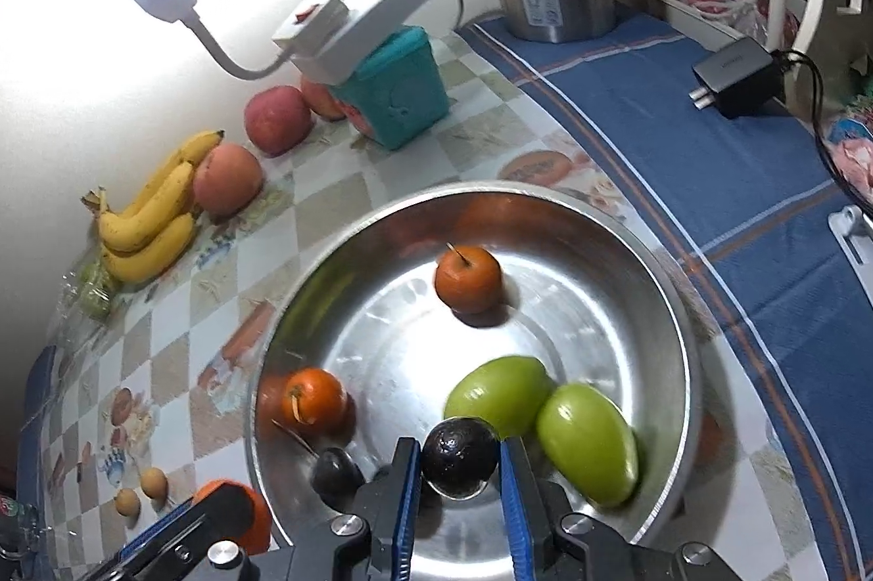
Input: In the image, going from the small dark round fruit @ (x=462, y=450) to the shiny steel basin @ (x=593, y=305), is the direction up or down?
[A] down [B] up
Output: [B]
Input: With the gripper camera view in mind, would the small dark round fruit @ (x=462, y=450) be wider than 1.8 inches?
[A] No [B] Yes
Output: [A]
Input: Given the location of the shiny steel basin @ (x=593, y=305), what camera-frame translation (left/right, up/down, forward/back) would bring the white power strip @ (x=327, y=35) to it?
[A] right 6.2 inches; down 7.3 inches; forward 0.1 inches [B] left 6.2 inches; down 7.3 inches; forward 0.1 inches [C] right 6.2 inches; up 7.3 inches; forward 0.1 inches [D] left 6.2 inches; up 7.3 inches; forward 0.1 inches
Output: [A]
